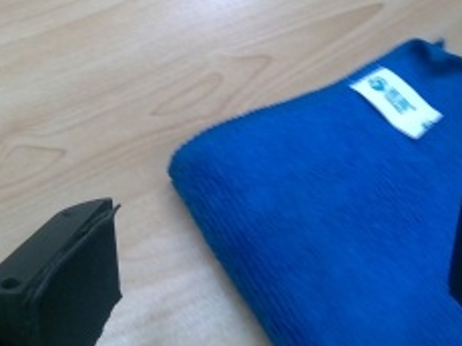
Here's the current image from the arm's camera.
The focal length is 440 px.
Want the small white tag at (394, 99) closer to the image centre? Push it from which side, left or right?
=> right
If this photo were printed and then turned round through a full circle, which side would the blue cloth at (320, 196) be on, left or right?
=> right
